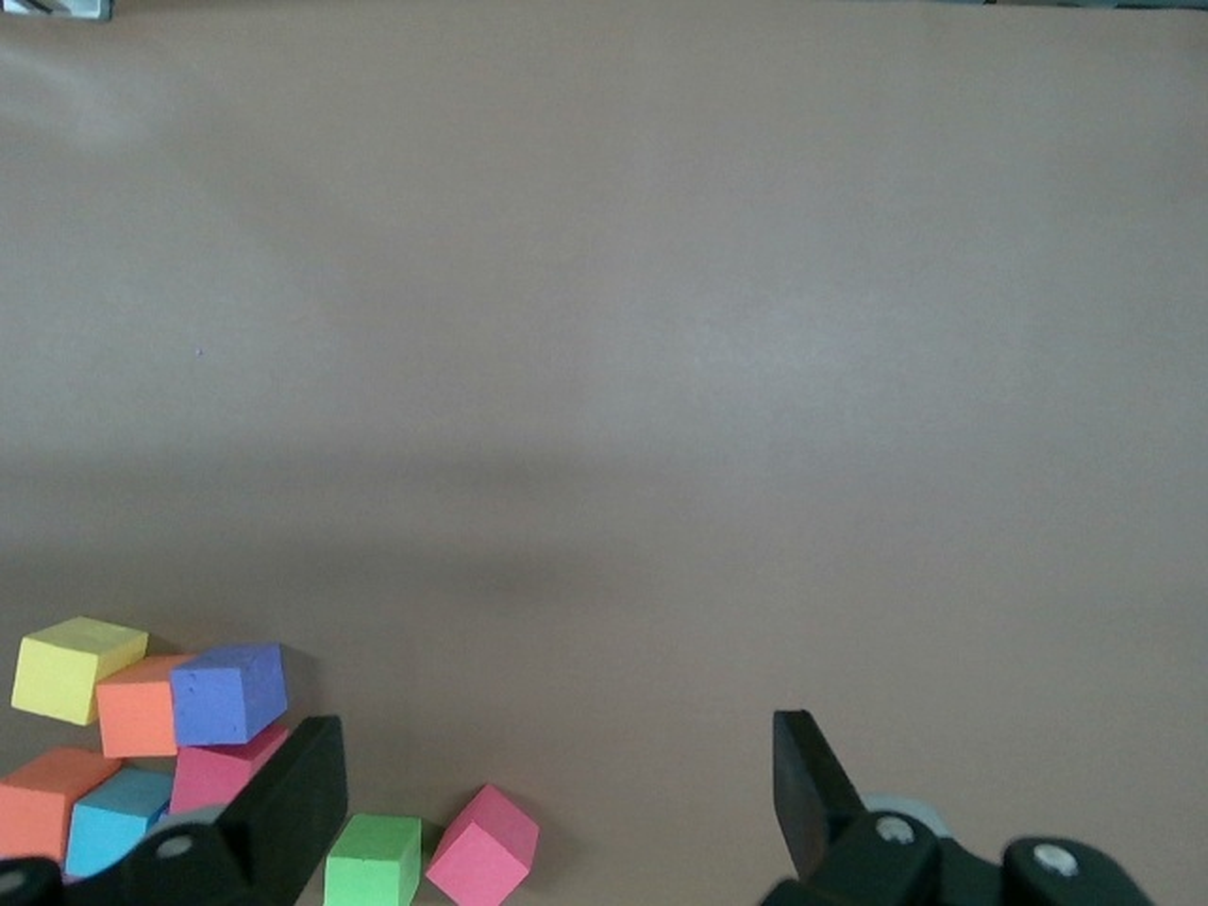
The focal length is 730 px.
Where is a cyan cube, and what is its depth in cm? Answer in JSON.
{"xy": [110, 820], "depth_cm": 57.6}
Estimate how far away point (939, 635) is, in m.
0.588
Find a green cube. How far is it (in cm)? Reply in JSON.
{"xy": [374, 854], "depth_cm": 57.5}
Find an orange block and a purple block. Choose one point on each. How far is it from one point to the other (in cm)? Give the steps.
Orange block: at (136, 697), depth ≈ 55.8 cm
Purple block: at (229, 693), depth ≈ 55.3 cm
Gap in the image plane ≈ 7.5 cm
Depth gap = 55.8 − 55.3 = 0.5 cm
Straight-line distance = √(gap in the image plane² + depth gap²) = √(7.5² + 0.5²) = 7.5 cm
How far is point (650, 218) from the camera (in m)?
0.577
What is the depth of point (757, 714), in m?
0.602
